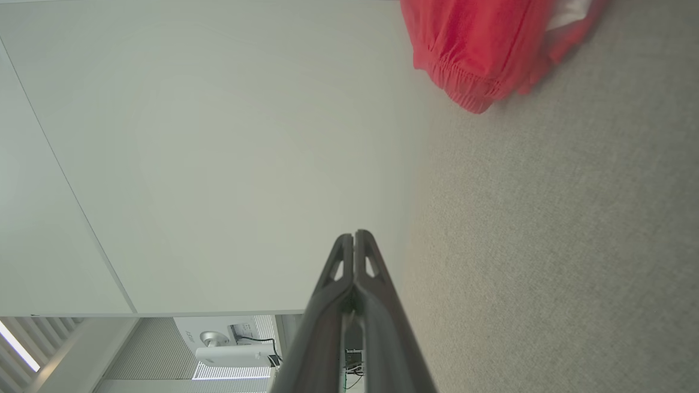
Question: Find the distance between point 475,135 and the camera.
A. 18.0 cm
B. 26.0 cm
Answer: B

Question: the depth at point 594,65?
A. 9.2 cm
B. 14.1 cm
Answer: B

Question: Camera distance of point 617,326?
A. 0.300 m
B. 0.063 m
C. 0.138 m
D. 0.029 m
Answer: C

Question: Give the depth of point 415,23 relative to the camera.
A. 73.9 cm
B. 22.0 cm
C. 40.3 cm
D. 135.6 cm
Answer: B

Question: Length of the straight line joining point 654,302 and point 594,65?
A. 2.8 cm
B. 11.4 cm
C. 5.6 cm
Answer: B

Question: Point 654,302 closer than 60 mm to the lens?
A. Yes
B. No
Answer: B

